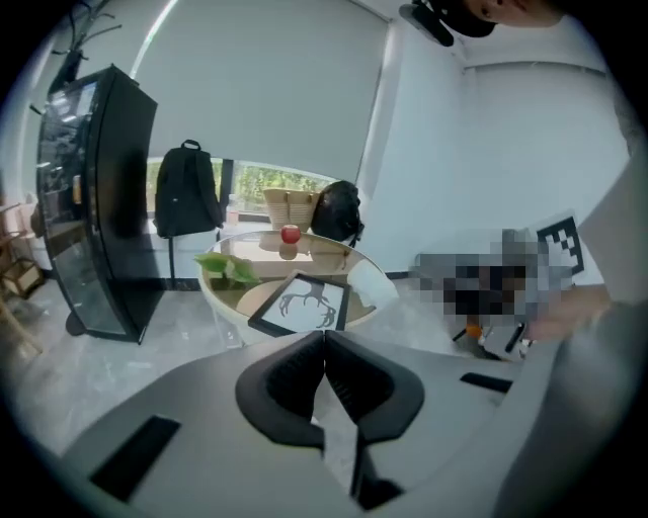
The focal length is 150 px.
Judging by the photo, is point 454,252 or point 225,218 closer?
point 225,218

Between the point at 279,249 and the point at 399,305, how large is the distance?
109.5 cm

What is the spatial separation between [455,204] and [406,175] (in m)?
0.910

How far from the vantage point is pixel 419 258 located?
1570 mm

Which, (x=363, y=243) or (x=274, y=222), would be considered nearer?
(x=274, y=222)

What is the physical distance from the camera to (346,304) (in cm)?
31.6

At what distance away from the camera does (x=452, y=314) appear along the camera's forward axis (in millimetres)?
1153

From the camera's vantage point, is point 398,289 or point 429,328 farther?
point 398,289

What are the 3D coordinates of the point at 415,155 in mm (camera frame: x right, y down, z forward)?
(721, -793, 975)

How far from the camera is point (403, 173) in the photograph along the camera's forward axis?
1014mm

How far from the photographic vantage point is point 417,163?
3.330 feet

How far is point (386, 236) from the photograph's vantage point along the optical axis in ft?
4.016

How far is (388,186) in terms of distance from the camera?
102.1 cm

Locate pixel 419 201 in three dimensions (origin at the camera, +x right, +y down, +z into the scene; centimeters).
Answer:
(85.2, -48.2, 119.8)

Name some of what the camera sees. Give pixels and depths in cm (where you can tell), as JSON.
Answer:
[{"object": "black bag", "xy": [339, 212], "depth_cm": 88.0}, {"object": "tall black cabinet", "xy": [95, 201]}, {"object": "red apple", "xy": [290, 234], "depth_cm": 58.7}, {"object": "green leafy plant", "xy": [228, 268], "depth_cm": 34.2}, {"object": "woven basket", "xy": [288, 201], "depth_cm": 86.5}, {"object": "backpack", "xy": [188, 186], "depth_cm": 60.9}]

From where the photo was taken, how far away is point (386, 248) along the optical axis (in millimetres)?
1292

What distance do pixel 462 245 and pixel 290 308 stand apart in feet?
6.008

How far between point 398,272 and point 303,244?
4.094 feet
